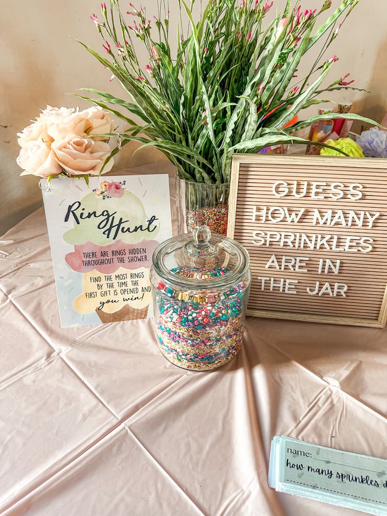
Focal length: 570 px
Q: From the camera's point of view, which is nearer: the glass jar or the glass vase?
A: the glass jar
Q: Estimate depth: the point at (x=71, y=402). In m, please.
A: approx. 0.825 m
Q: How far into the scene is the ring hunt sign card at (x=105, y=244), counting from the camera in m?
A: approx. 0.939 m
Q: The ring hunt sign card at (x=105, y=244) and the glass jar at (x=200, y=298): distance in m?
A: approx. 0.209 m
